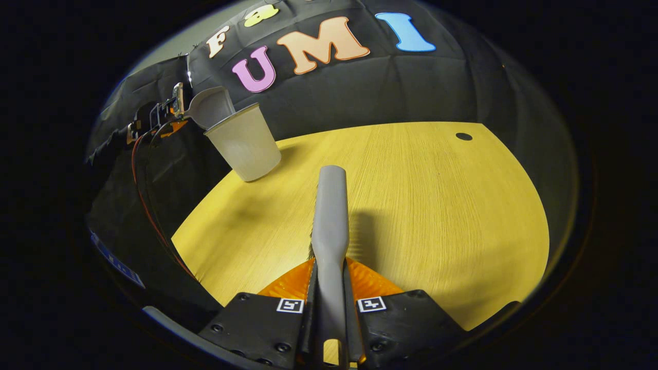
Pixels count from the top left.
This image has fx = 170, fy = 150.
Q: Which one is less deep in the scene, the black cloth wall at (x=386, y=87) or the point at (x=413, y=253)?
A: point at (x=413, y=253)
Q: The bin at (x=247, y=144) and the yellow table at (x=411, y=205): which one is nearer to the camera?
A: yellow table
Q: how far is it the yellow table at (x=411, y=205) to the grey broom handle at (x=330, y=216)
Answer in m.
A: 0.144
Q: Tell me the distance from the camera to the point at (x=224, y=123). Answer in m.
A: 0.294
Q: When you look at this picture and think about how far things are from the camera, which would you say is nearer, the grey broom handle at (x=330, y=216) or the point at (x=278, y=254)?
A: grey broom handle at (x=330, y=216)
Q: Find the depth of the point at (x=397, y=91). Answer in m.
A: 0.439
